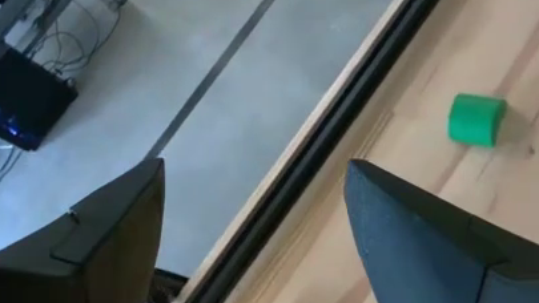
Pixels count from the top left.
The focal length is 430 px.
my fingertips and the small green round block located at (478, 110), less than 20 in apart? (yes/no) Yes.
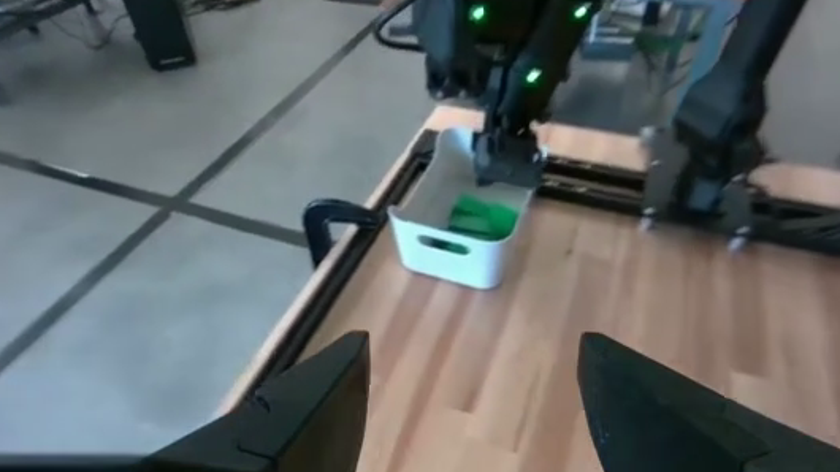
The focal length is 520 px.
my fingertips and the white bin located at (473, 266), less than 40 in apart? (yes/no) Yes.
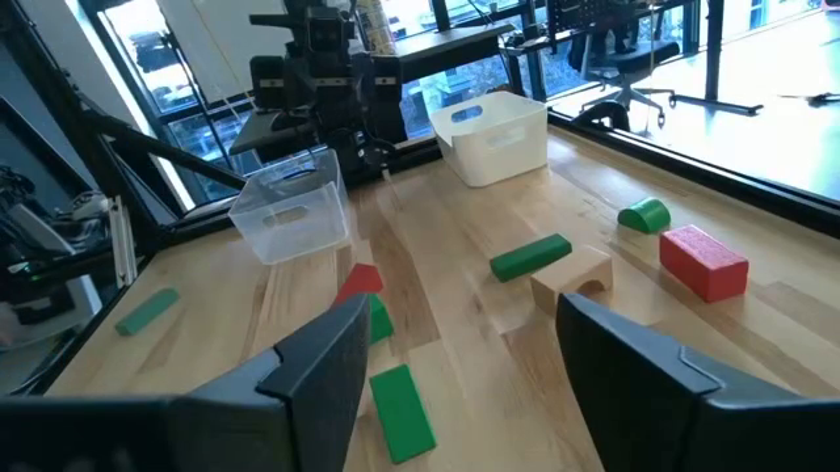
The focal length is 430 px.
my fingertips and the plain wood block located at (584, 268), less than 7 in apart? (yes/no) No.
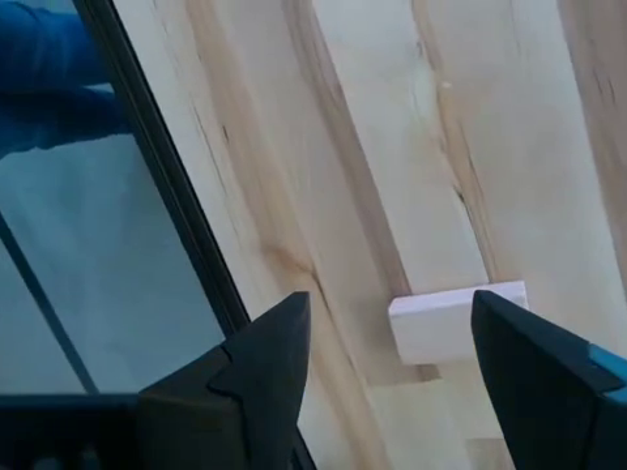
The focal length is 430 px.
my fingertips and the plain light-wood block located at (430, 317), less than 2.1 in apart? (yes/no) No.
